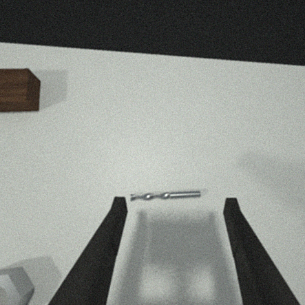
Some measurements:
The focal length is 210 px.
Guess how far point (288, 137) is from the lens.
1: 16.6 cm 2: 23.3 cm 3: 32.7 cm 4: 11.8 cm
2
Give the depth of the block at (2, 90) relative to the camera.
1: 21.9 cm 2: 32.5 cm
1
i need the depth for point (65, 6)
1: 75.1 cm 2: 120.5 cm
2
Let me check the distance from the block at (2, 90) to point (288, 137).
1: 30.9 cm 2: 14.9 cm 3: 7.2 cm
1
